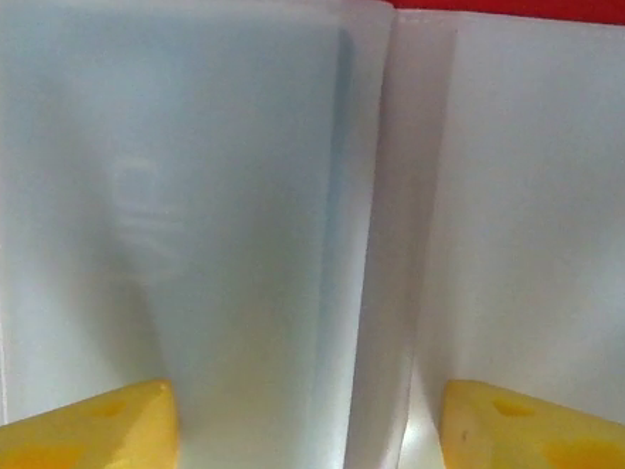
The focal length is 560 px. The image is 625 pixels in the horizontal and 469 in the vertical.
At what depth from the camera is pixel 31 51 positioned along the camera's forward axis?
8.6 cm

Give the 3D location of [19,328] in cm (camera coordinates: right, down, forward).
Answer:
(-5.1, 1.6, 9.7)

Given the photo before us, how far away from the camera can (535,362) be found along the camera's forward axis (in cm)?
9.5

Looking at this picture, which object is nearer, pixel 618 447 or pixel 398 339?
pixel 618 447

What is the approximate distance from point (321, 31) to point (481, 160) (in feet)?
0.105

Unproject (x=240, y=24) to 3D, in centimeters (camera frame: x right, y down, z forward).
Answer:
(-1.1, -3.2, 8.3)

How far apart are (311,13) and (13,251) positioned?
0.207 ft

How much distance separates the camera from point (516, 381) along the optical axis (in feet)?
0.313

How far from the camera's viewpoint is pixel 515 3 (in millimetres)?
83

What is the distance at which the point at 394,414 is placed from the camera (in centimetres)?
9.7

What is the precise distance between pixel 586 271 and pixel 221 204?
0.060m

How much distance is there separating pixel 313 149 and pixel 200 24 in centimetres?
2.6

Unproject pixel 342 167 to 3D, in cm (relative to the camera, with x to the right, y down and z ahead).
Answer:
(0.5, -1.0, 8.7)

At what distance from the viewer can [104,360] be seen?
97 mm

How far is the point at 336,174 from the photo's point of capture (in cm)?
8.7

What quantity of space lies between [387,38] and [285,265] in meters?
0.039

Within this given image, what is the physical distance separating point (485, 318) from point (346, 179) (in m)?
0.033

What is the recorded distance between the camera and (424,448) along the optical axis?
0.099 m

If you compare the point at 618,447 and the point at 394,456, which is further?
the point at 394,456

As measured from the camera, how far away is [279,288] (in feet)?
0.300
